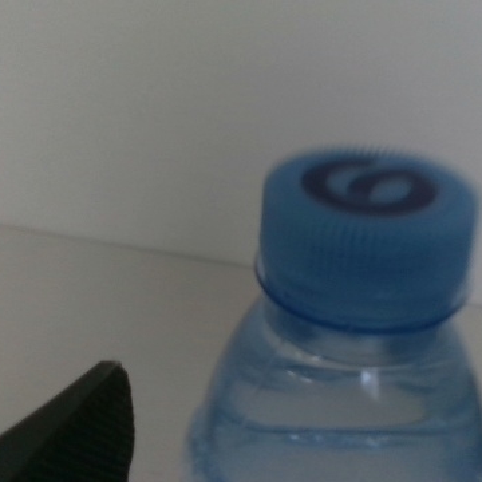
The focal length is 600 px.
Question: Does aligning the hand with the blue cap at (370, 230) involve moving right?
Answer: Yes

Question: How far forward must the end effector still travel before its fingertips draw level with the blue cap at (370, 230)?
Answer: 19.3 centimeters

